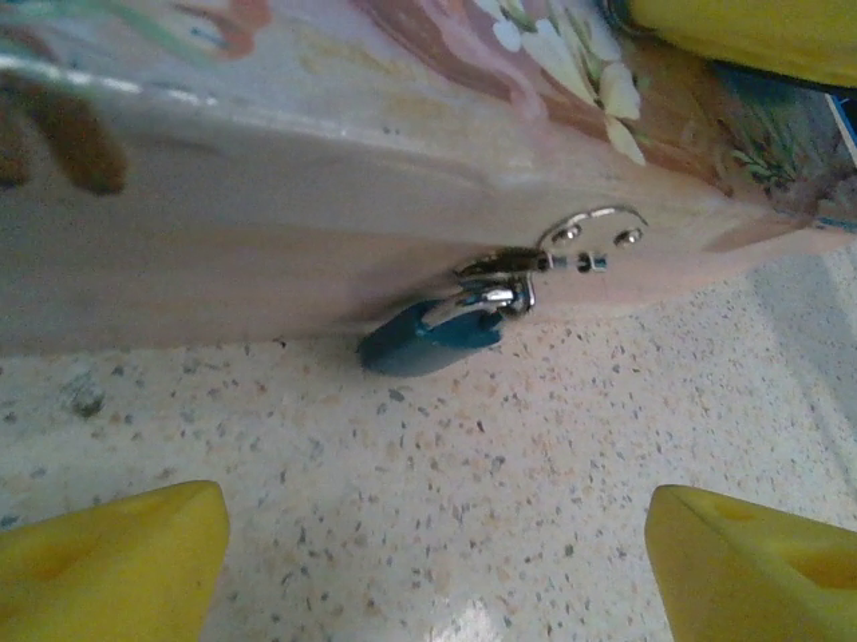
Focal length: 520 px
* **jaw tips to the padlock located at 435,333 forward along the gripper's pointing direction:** 3.1 centimeters.
